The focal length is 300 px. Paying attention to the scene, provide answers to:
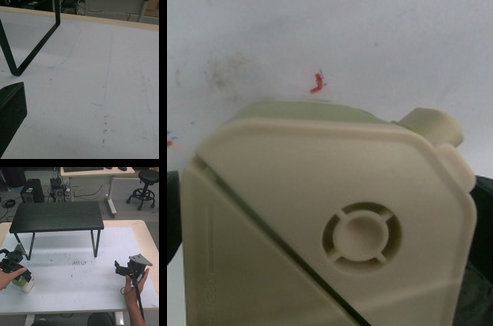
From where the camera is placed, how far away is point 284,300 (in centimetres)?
6.3

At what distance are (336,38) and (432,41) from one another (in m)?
0.06

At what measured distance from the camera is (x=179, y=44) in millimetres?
156

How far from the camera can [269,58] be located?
167 millimetres

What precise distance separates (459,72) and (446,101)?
1.8 centimetres

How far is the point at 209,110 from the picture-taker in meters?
0.17

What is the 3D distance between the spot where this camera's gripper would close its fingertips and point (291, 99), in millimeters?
78

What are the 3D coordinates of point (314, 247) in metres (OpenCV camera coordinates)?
(-0.003, 0.018, 0.061)

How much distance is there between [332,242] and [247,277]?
0.064 ft

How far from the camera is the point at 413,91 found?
0.614 feet

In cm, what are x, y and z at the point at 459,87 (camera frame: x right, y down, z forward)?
(7.7, -4.6, 19.1)

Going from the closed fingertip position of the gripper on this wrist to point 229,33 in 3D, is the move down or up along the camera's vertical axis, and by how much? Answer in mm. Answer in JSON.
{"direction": "up", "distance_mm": 81}

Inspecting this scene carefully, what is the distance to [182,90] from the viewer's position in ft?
0.53

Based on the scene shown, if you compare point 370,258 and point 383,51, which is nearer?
point 370,258

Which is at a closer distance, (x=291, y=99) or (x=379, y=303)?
(x=379, y=303)

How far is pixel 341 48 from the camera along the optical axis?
0.17 meters

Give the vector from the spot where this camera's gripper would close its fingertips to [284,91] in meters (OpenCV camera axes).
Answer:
(-0.020, -0.050, 0.059)

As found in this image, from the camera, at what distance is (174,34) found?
6.06 inches

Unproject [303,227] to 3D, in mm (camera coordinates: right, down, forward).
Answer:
(-6, 13, 60)

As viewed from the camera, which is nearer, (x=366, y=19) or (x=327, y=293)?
(x=327, y=293)

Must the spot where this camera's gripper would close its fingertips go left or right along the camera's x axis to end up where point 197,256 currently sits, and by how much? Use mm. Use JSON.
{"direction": "left", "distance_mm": 19}

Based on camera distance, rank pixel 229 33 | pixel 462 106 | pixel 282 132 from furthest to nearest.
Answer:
pixel 462 106, pixel 229 33, pixel 282 132

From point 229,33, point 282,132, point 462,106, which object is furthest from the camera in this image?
point 462,106

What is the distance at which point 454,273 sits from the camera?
6.6cm

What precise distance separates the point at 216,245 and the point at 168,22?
0.15 meters

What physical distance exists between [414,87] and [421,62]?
15 millimetres

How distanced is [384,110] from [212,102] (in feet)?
0.34
